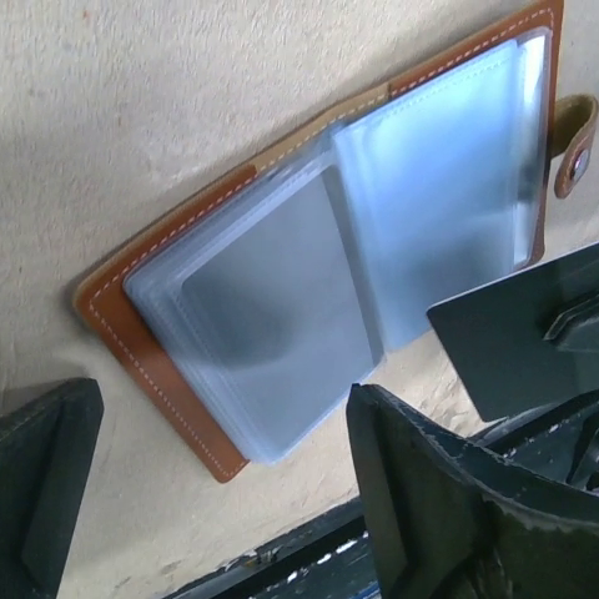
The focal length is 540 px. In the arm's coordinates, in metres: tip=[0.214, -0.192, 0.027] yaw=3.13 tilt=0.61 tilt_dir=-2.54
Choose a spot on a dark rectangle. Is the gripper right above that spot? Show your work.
Dark rectangle: pixel (525, 330)
Going straight down, the gripper lands at: (212, 380)
Gap right in the image ≈ 0.084 m
Gap up in the image ≈ 0.012 m
Image right, in the arm's axes = (cos(yaw), sin(yaw)) = (cos(3.13), sin(3.13)) = (-1.000, 0.012)
Image up, in the arm's axes = (-sin(yaw), cos(yaw)) = (-0.012, -1.000)
Move = gap right × image right + gap up × image up = 0.084 × (-1.000, 0.012) + 0.012 × (-0.012, -1.000) = (-0.084, -0.011) m
Target = tip + move = (0.214, -0.192) + (-0.084, -0.011) = (0.130, -0.203) m
Distance to move = √((-0.084)² + (-0.011)²) = 0.085 m
Lined up (within 0.02 m)? 0.085 ≥ 0.02, so no
